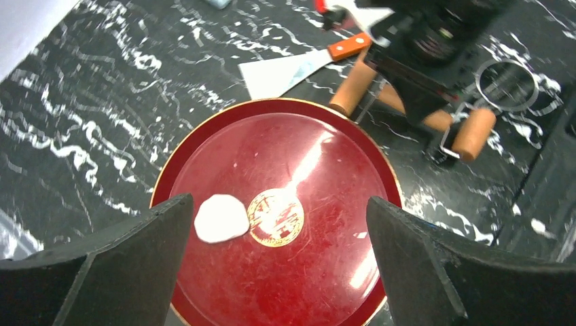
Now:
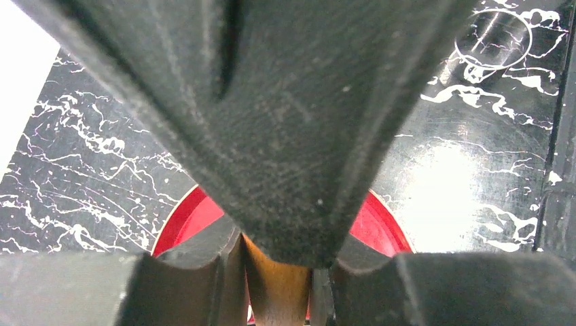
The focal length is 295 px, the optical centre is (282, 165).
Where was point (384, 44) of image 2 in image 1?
out of view
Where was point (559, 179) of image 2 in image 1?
[519, 212]
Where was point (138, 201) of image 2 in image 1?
[159, 119]
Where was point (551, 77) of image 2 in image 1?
[539, 132]
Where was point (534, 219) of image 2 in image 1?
[491, 237]
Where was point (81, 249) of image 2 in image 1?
[89, 145]
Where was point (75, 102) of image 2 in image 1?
[123, 11]
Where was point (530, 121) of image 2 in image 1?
[513, 161]
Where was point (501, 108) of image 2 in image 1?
[494, 143]
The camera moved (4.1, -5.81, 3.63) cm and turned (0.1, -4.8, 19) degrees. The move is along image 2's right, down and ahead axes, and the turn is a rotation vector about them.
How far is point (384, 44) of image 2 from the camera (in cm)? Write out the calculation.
In image 1: out of view, so can't triangulate
Depth ≈ 3.5 cm
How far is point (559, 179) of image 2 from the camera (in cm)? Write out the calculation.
In image 1: (519, 212)
Lens distortion: small
Without the rotation = (519, 212) rotated by (-0.1, 4.8, -19) degrees = (565, 126)
Shift in y = 126 − 179 = -53 px
Pixels from centre = 126 − 165 = -39 px
Depth = (focal length × move down − pixels from centre × move ahead) ÷ shift = (295 × (-5.81) − (-39) × 3.63) ÷ (-53) = (-1713.95 − (-141.57)) ÷ (-53) = -1572.38 ÷ (-53) = 29.7 cm
